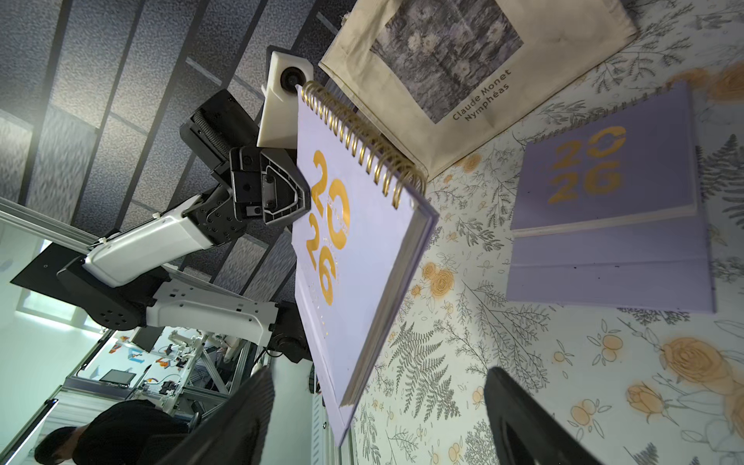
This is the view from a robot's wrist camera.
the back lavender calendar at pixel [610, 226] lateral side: Right
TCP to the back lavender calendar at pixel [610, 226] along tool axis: 0.168 m
